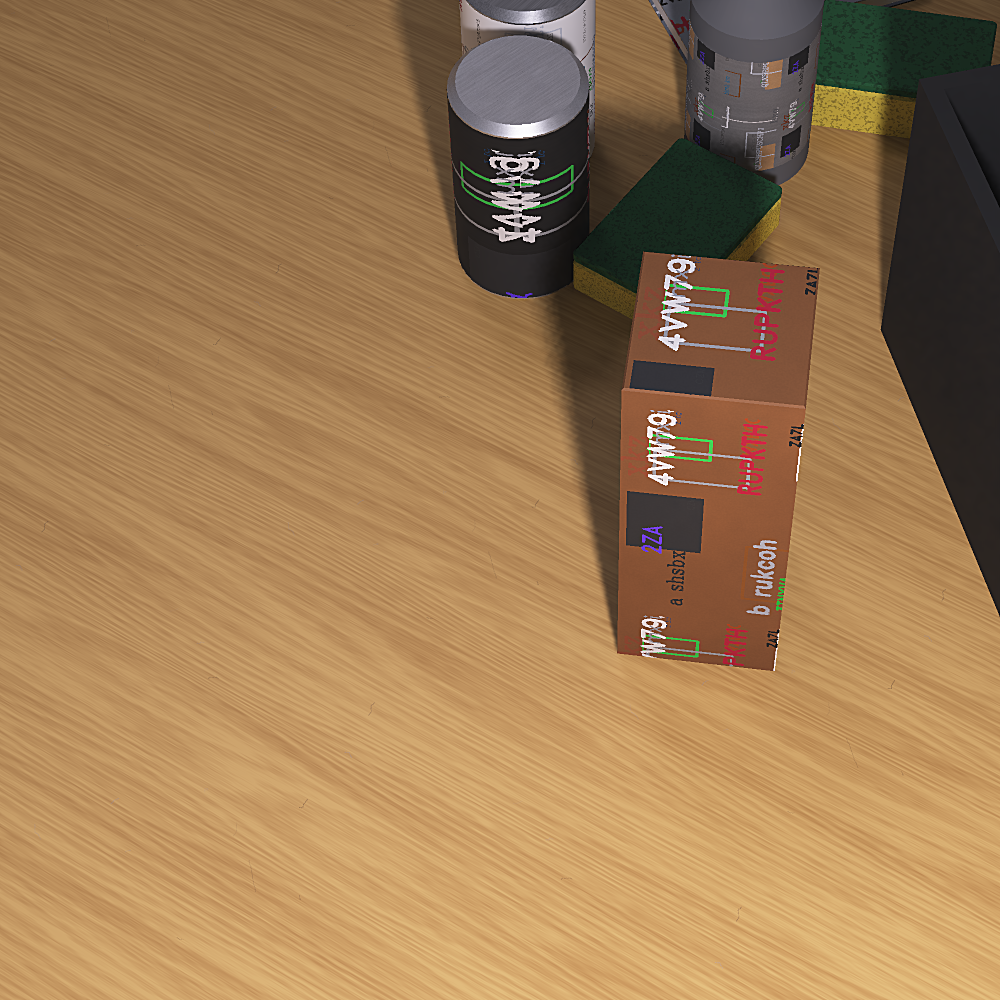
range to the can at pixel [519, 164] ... 111.4 centimeters
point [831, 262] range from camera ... 120.6 centimeters
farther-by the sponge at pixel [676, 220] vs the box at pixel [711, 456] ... 24.2 centimeters
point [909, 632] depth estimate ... 107.9 centimeters
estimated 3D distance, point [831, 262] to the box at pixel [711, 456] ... 29.1 centimeters
